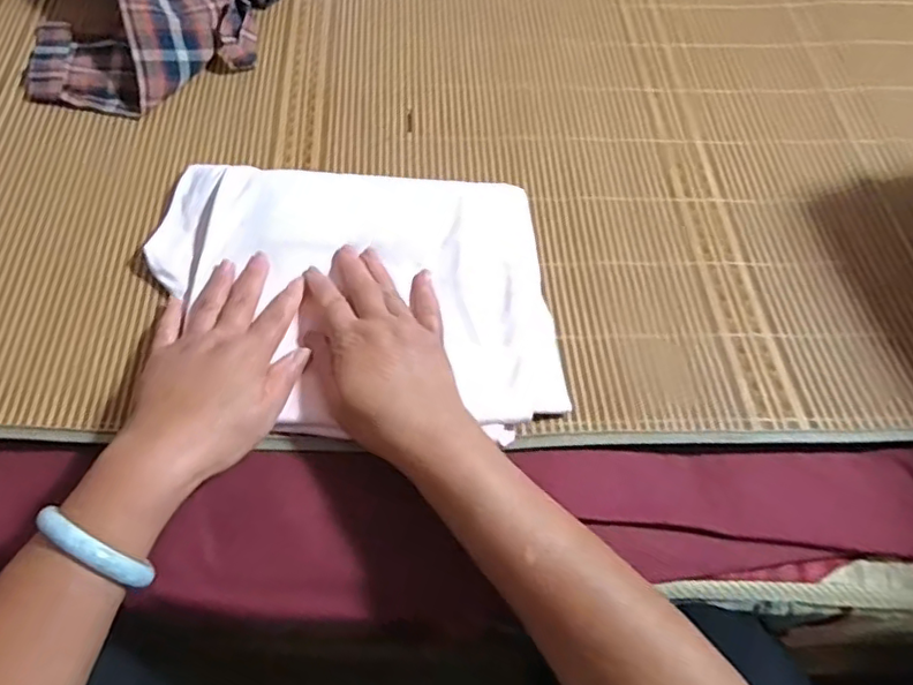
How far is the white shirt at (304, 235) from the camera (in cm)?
51.3
